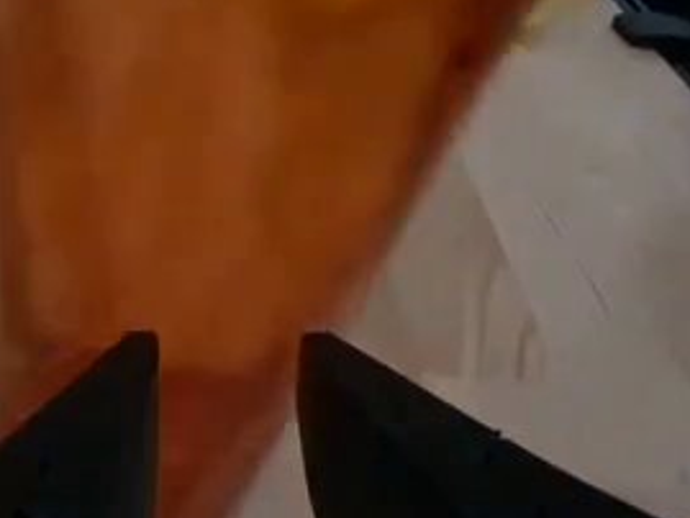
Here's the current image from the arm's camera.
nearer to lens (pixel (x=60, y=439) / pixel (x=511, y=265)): pixel (x=60, y=439)
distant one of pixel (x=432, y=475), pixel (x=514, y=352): pixel (x=514, y=352)
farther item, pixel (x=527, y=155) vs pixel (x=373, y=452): pixel (x=527, y=155)
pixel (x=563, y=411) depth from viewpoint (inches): 10.4
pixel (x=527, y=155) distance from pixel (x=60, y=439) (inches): 12.6
